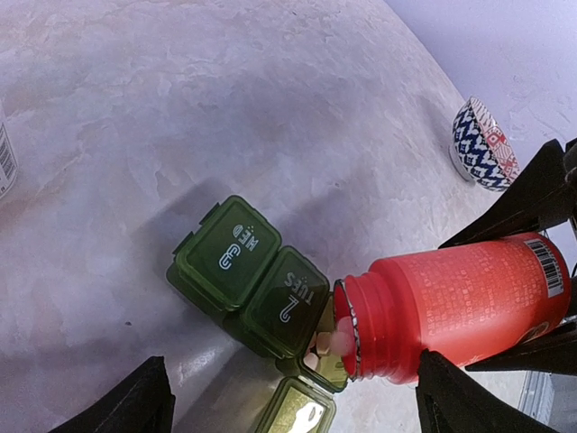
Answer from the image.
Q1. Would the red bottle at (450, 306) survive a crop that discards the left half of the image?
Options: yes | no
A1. yes

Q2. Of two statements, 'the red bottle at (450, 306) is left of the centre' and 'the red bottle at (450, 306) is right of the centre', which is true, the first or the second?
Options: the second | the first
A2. the second

